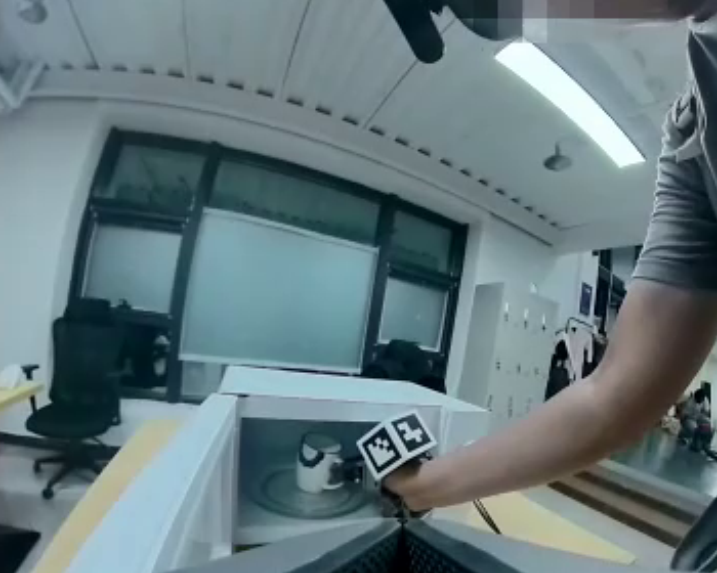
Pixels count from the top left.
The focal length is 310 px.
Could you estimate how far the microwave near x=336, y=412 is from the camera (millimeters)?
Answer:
The depth is 432 millimeters.
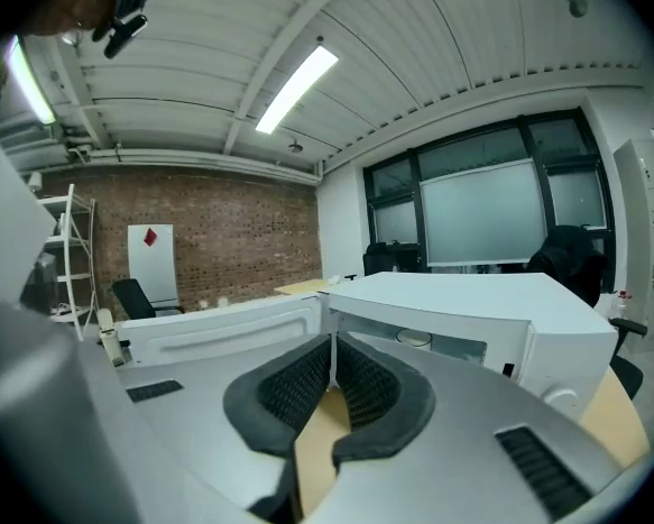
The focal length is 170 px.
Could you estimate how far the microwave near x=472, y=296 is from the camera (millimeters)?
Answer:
The depth is 211 millimeters.
